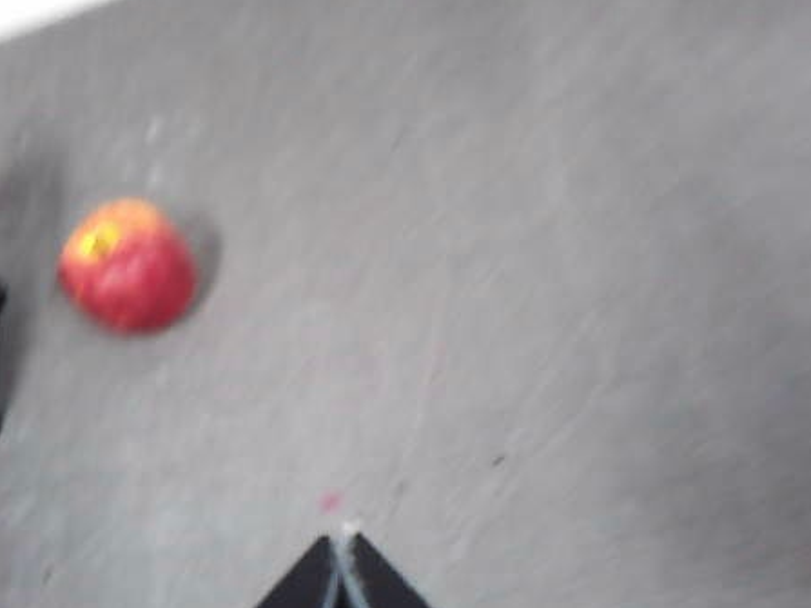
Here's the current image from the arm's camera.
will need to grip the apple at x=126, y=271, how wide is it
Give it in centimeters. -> Approx. 7.6cm.
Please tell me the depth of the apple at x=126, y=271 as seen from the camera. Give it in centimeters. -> Approx. 45.7cm.
